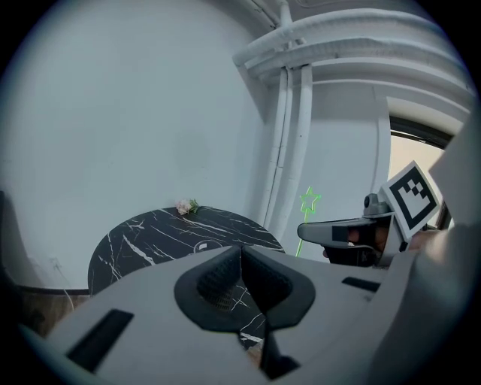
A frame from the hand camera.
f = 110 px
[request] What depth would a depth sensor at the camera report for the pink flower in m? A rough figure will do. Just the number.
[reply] 0.68
